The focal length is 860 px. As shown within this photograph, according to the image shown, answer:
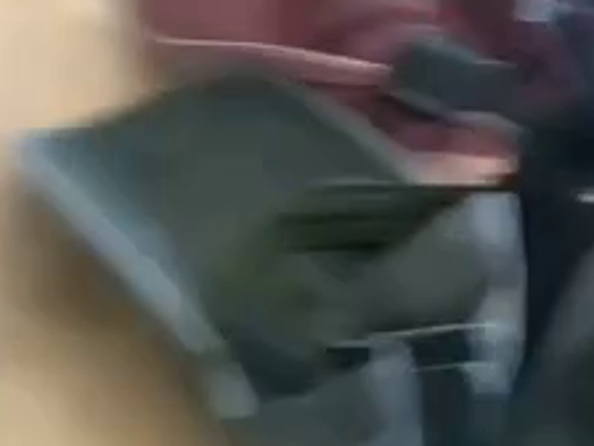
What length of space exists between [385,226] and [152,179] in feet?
0.361

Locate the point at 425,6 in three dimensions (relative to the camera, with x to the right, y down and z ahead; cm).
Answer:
(8.4, -13.6, 55.5)

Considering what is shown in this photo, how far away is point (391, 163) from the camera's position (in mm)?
441

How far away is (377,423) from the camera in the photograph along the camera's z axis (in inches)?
11.57

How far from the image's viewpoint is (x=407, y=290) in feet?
1.259

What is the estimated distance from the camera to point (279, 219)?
0.427 m

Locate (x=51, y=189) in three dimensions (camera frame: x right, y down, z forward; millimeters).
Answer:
(-97, -12, 385)

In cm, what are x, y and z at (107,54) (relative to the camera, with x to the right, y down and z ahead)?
(-9.0, -8.3, 47.1)

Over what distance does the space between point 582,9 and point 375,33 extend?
0.822 ft

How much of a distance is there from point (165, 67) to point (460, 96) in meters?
0.234

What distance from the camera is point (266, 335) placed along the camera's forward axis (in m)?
0.395

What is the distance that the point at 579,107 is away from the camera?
0.276 metres

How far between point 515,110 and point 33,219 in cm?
21.0

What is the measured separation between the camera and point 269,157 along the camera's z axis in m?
0.438

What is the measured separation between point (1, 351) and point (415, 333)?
162 millimetres

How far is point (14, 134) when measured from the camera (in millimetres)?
416

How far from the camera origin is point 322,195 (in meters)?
0.432
